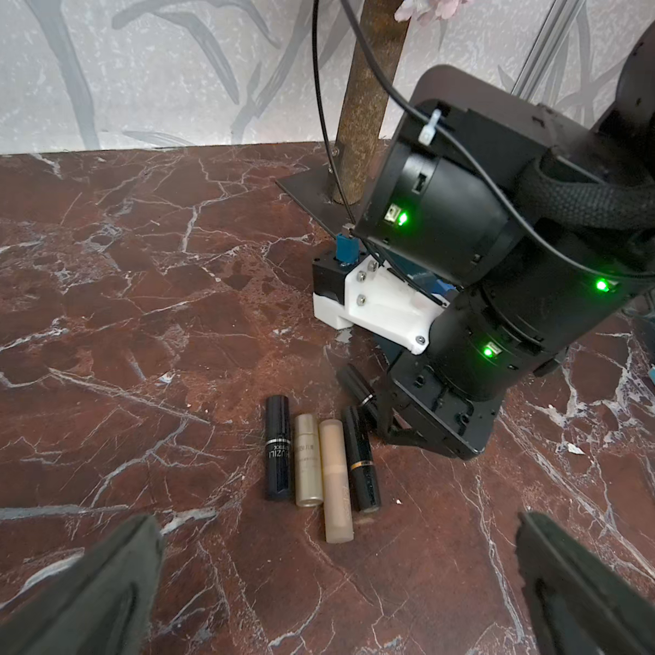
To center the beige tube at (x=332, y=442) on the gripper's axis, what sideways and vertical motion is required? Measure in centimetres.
left: 0.2 cm, then down: 12.5 cm
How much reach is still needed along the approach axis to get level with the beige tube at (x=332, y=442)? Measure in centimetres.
roughly 16.2 cm
